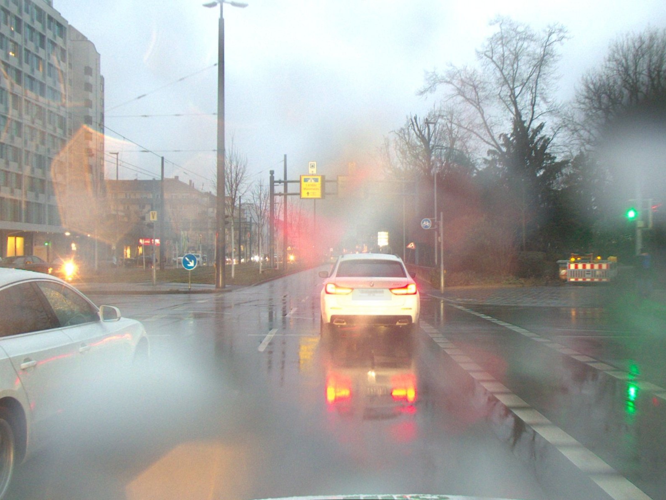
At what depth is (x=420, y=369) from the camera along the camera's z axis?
11230 mm

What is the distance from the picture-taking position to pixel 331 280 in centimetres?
1149

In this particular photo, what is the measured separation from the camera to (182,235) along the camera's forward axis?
26.3 metres

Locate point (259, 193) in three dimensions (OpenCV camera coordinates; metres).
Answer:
(-4.99, -3.71, 46.11)

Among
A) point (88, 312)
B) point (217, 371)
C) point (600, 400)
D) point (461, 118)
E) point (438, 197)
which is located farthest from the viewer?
point (461, 118)

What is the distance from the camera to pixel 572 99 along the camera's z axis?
5491cm

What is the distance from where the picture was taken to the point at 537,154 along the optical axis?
44.1m

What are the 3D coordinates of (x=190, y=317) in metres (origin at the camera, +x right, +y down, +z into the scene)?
(-5.53, 2.51, 26.39)

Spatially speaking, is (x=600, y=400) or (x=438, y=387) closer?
(x=438, y=387)

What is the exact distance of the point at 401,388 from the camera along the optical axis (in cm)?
1124

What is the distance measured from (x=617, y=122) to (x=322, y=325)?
45078 mm

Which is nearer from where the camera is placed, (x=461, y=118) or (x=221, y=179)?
(x=221, y=179)

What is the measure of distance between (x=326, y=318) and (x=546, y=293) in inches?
1055

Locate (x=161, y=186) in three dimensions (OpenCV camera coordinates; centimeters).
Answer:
(-766, -269, 3047)

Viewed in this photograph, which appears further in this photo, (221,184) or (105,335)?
(221,184)

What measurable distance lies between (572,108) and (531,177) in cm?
1396

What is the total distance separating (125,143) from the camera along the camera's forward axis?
2993 cm

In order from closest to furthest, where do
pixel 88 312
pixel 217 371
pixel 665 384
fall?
pixel 88 312, pixel 665 384, pixel 217 371

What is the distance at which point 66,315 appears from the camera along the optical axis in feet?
17.2

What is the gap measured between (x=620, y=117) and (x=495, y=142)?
30.5 ft

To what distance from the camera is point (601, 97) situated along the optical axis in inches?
1978

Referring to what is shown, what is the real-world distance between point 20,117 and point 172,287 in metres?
61.1

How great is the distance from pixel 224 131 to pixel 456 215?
1647cm
